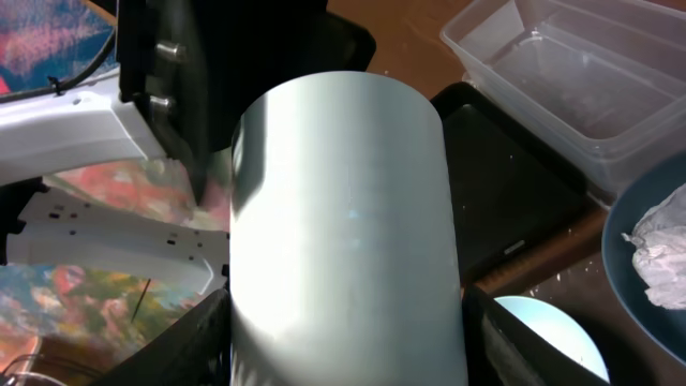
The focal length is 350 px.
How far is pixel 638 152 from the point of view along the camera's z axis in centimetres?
28.7

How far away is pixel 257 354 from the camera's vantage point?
0.247 feet

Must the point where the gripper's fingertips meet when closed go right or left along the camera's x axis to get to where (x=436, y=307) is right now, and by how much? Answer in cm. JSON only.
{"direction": "right", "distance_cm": 2.2}

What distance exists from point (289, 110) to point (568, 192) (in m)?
0.376

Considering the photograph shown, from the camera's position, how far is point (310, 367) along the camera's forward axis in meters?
0.069

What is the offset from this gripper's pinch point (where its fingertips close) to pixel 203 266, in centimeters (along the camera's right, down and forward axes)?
(-14.8, 4.6, 28.1)

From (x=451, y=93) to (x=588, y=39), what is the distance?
0.571 feet

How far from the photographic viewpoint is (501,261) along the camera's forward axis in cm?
36.1

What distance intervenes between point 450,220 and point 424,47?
0.671m

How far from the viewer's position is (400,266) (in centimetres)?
7.6

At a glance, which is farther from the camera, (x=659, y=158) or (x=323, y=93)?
(x=659, y=158)

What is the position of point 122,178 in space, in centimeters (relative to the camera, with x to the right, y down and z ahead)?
(-56.6, -3.3, 90.2)

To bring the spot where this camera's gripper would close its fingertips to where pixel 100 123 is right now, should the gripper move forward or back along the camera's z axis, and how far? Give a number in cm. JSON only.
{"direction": "forward", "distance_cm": 13.9}

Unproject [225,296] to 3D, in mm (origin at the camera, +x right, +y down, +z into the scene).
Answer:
(-30, 28, 92)

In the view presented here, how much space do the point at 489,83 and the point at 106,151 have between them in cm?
41.7

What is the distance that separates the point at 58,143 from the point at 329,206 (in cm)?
25.8

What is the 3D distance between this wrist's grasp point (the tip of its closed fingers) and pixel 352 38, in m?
0.109

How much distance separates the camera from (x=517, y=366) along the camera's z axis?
6.2 centimetres

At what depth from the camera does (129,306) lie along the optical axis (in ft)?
3.895

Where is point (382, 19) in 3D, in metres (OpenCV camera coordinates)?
(0.106, -0.428, 0.864)

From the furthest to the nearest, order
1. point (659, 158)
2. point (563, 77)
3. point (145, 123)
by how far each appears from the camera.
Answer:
point (563, 77), point (659, 158), point (145, 123)

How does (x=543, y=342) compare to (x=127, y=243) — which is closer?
(x=543, y=342)

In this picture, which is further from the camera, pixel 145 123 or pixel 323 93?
pixel 145 123

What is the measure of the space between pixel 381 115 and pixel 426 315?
4.8 cm

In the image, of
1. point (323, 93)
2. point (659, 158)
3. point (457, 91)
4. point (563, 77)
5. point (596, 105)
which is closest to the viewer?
point (323, 93)

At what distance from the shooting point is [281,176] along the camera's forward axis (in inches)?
3.26

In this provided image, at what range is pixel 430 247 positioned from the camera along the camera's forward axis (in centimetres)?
8.2
